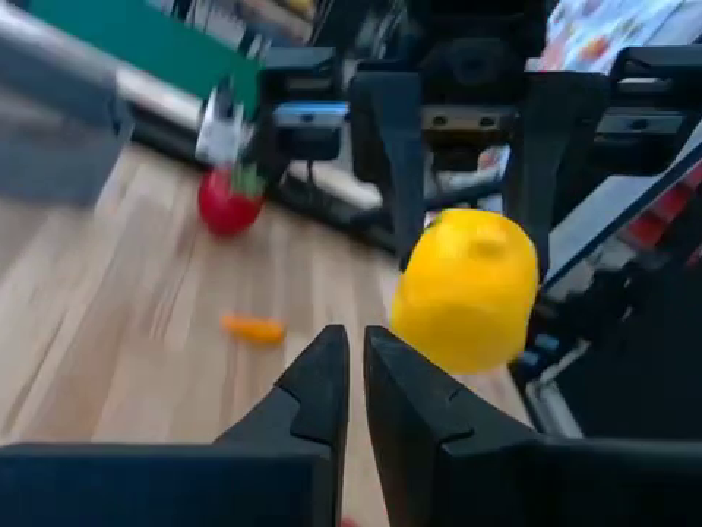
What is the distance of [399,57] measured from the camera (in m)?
0.209

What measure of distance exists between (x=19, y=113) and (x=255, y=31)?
3.687ft

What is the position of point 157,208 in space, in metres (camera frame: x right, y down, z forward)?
(-0.193, -0.054, 0.458)

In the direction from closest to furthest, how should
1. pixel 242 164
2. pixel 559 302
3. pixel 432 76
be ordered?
pixel 432 76, pixel 242 164, pixel 559 302

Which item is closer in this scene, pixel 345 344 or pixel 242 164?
pixel 345 344

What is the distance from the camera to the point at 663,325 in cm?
191.4

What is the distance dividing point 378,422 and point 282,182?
52.8 cm

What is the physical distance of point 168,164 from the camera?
52.2 cm

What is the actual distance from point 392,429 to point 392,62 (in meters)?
0.173

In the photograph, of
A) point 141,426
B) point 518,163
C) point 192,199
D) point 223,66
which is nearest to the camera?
point 518,163

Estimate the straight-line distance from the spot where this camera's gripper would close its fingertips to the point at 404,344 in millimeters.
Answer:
19

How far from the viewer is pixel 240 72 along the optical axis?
136.3cm

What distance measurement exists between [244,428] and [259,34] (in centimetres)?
156.5

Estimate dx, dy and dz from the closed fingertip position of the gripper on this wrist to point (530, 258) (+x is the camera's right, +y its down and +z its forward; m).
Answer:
(0.057, -0.022, 0.051)

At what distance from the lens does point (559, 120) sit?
0.187m

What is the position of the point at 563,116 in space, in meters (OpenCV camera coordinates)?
(0.081, -0.056, 0.187)

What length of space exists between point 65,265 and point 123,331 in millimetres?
73

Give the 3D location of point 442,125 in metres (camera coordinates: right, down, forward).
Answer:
(0.040, -0.062, 0.215)

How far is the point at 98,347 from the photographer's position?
318 mm

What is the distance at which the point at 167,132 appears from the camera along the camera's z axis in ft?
1.764

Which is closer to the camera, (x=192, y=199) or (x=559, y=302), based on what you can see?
(x=192, y=199)

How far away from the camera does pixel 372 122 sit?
7.84 inches

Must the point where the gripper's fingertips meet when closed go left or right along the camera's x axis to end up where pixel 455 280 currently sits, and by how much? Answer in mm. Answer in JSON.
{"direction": "right", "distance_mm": 31}

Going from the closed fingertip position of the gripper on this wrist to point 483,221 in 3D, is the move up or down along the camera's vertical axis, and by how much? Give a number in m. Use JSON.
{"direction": "up", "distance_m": 0.034}

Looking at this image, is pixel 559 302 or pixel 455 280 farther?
pixel 559 302

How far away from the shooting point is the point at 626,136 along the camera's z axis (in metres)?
0.218

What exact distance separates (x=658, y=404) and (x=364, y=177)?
6.508ft
